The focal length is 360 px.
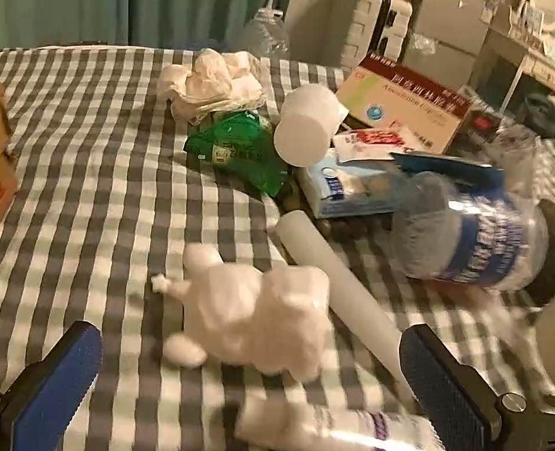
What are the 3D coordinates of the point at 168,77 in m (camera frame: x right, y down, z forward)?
(-0.074, -0.103, 0.227)

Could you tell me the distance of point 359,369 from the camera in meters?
0.16

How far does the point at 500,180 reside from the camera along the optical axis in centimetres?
17.6

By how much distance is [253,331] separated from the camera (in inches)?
5.36

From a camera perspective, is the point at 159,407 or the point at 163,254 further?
the point at 163,254

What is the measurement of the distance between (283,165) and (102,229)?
0.363 ft

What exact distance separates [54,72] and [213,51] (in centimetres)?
16.3

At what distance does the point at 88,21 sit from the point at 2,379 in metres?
1.77

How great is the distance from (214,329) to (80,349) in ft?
0.19

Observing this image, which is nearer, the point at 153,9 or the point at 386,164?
the point at 386,164

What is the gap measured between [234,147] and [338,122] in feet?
0.25

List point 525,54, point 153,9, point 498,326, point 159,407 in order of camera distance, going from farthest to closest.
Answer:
point 153,9 > point 525,54 > point 498,326 > point 159,407

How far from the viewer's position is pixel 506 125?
0.23 metres

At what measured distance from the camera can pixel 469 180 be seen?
177mm

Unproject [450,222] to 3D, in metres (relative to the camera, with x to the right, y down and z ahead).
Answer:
(0.086, -0.001, 0.164)

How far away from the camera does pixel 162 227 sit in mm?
193

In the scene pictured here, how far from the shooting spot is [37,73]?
264 mm

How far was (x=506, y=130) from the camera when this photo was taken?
9.14 inches

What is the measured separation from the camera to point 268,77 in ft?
1.04

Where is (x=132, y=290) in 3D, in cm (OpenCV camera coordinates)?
(-6.9, 3.2, 16.2)

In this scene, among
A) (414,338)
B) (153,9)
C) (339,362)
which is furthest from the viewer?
(153,9)

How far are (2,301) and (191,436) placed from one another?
0.363 feet

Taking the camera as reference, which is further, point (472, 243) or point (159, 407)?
point (472, 243)
